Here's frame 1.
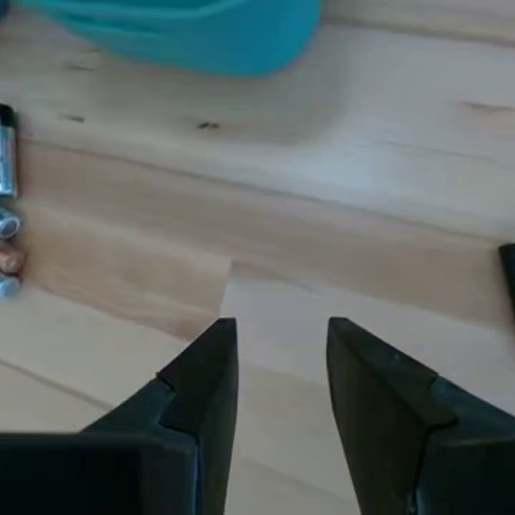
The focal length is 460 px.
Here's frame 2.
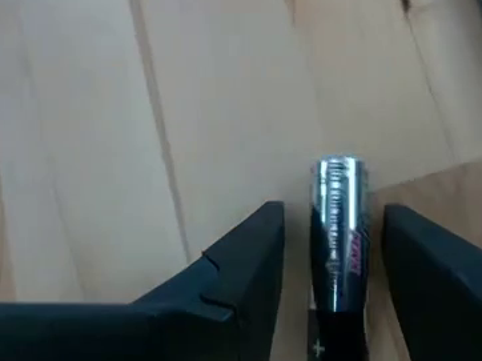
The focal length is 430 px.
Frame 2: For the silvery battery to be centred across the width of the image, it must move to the left.
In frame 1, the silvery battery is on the left.
